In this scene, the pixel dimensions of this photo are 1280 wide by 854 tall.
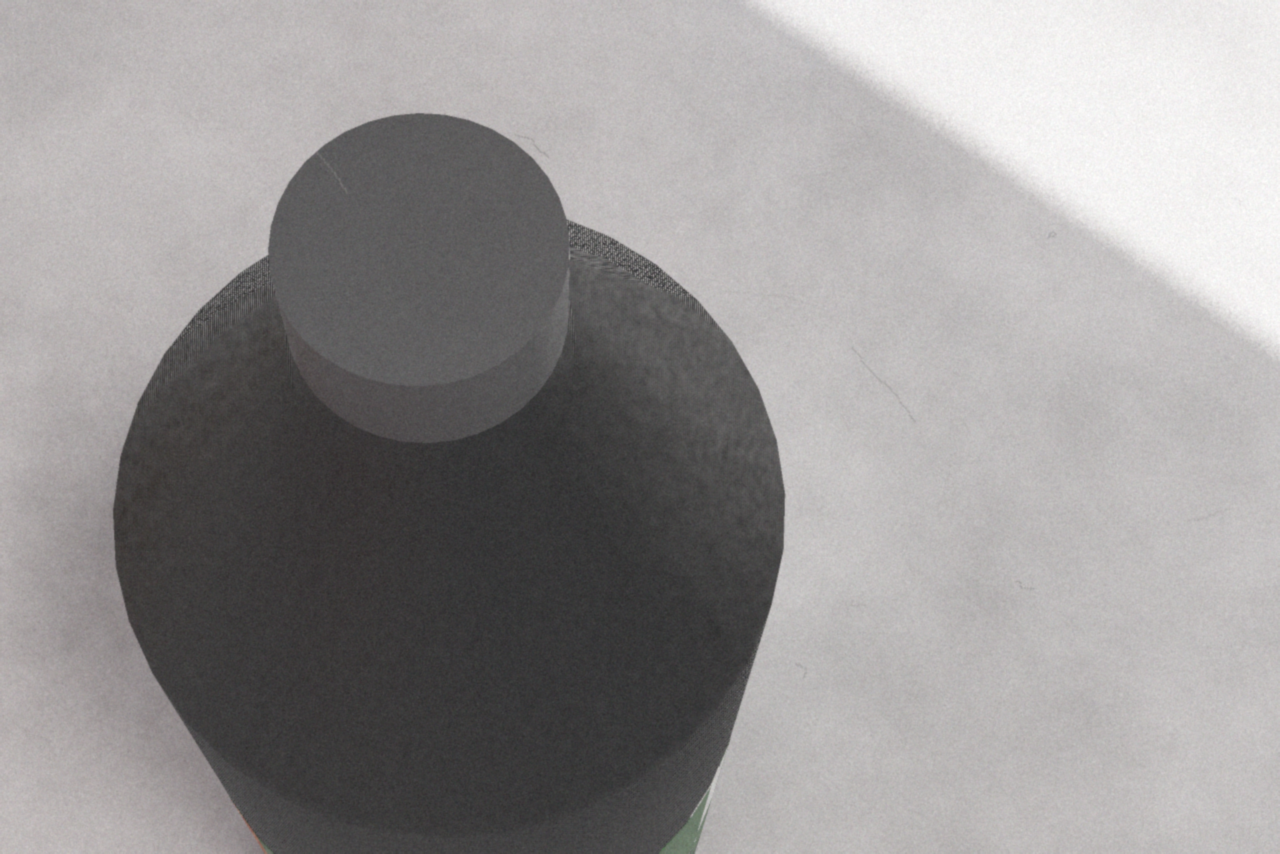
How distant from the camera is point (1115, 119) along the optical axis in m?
0.59

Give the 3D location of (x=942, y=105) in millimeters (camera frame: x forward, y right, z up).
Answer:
(593, 77, 82)

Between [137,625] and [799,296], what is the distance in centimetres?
30.1

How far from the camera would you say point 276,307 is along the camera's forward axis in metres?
0.27

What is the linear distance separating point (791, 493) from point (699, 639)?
0.876 feet

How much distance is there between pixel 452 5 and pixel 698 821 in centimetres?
27.5

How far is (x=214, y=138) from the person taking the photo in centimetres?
58.2

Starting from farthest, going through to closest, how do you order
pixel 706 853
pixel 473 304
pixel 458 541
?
1. pixel 706 853
2. pixel 458 541
3. pixel 473 304

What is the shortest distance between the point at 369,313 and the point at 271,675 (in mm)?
66

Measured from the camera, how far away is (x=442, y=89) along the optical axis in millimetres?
589

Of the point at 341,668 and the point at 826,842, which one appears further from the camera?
the point at 826,842

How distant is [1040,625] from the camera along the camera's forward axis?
544 mm

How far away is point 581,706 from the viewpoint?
0.28m

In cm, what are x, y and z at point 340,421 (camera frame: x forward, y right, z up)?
(24.3, -3.1, 0.1)

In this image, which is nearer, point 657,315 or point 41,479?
point 657,315

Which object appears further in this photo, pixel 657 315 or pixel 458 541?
pixel 657 315

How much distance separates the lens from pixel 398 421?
0.24 meters

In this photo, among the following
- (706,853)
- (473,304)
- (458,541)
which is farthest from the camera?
(706,853)

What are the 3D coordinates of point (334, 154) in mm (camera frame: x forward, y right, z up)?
(235, -31, 28)

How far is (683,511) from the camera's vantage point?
0.915 feet

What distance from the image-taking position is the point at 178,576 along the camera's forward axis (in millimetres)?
284

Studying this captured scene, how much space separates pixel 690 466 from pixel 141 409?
0.08 meters

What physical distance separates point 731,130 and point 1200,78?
0.12 metres
